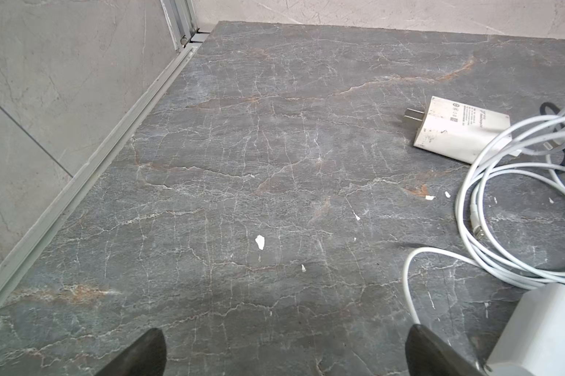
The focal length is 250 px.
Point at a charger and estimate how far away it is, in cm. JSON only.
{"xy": [458, 127], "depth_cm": 18.5}
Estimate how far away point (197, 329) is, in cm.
14.1
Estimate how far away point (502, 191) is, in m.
0.19
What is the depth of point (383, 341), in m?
0.14
